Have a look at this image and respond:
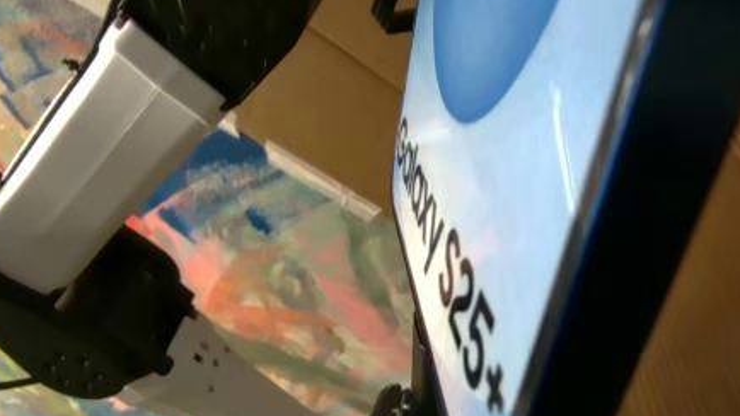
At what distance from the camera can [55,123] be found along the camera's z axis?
286mm

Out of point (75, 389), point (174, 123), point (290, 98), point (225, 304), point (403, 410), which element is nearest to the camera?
point (403, 410)

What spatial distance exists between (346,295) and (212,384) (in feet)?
2.40

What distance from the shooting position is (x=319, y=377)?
4.125 ft

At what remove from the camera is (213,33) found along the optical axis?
0.832 ft

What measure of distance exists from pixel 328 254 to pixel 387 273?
0.401 feet

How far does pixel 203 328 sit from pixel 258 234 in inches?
25.94

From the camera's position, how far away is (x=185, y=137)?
0.29 metres

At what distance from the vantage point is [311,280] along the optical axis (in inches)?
43.76

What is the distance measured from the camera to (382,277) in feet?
3.59

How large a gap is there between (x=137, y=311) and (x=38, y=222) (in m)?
0.09

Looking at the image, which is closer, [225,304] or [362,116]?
[362,116]

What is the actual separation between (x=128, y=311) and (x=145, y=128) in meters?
0.15

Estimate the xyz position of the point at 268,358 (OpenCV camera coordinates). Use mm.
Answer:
(-222, 335, 1239)

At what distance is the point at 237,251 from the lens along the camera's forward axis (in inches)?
42.75

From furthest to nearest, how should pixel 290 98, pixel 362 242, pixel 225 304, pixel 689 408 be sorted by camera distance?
1. pixel 225 304
2. pixel 362 242
3. pixel 290 98
4. pixel 689 408

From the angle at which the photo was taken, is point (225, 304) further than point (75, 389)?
Yes

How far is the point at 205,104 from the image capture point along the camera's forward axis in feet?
0.90

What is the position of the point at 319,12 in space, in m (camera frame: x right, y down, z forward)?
(-0.072, -0.286, 0.826)

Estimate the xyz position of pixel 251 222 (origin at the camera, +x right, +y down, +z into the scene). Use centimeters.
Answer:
(-21.7, 2.8, 104.9)

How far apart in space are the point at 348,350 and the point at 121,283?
0.88 metres

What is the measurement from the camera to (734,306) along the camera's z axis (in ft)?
1.31

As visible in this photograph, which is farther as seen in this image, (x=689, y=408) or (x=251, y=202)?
(x=251, y=202)
